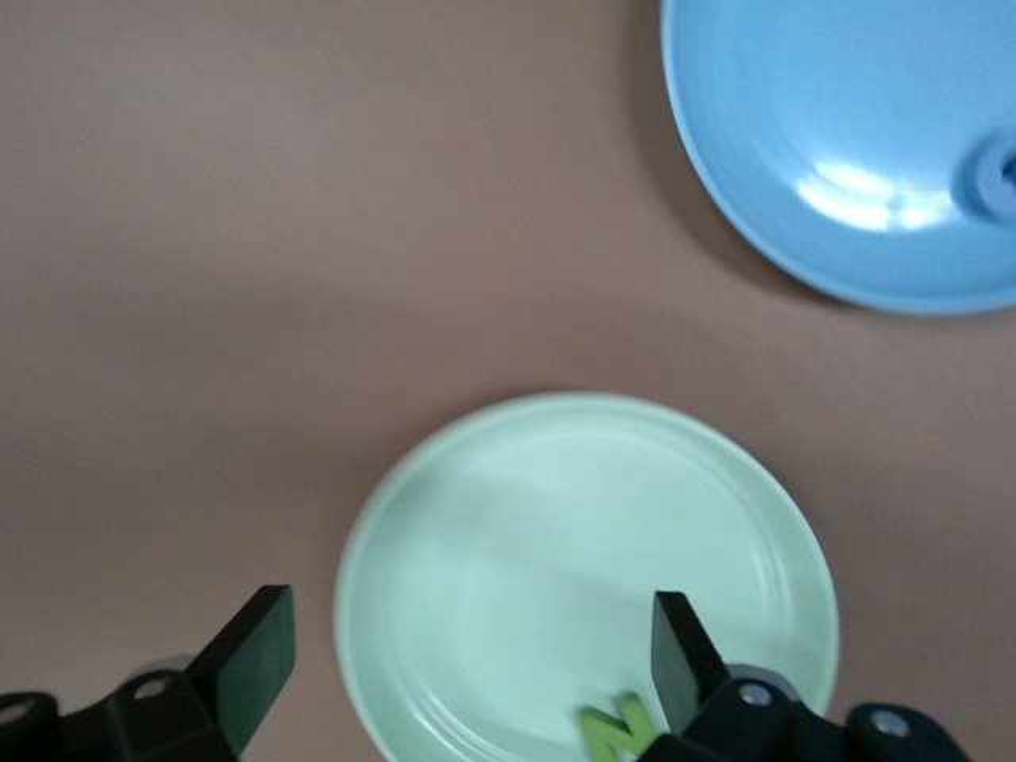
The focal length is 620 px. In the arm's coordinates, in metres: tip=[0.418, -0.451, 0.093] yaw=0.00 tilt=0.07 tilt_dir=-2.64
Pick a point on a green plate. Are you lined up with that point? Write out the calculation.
Green plate: pixel (505, 559)
Spot straight below the gripper: (503, 507)
Error right in the image ≈ 0.001 m
Error up in the image ≈ -0.023 m
Image right, in the arm's axes = (cos(yaw), sin(yaw)) = (cos(0.00), sin(0.00)) = (1.000, 0.000)
Image up, in the arm's axes = (-sin(yaw), cos(yaw)) = (0.000, 1.000)
Move = error right × image right + error up × image up = 0.001 × (1.000, 0.000) + (-0.023) × (0.000, 1.000) = (0.001, -0.023) m
Goal = tip + move = (0.418, -0.451) + (0.001, -0.023) = (0.419, -0.474) m
Distance to move = √(0.001² + (-0.023)²) = 0.023 m
Lined up (within 0.02 m)? 0.023 ≥ 0.02, so no
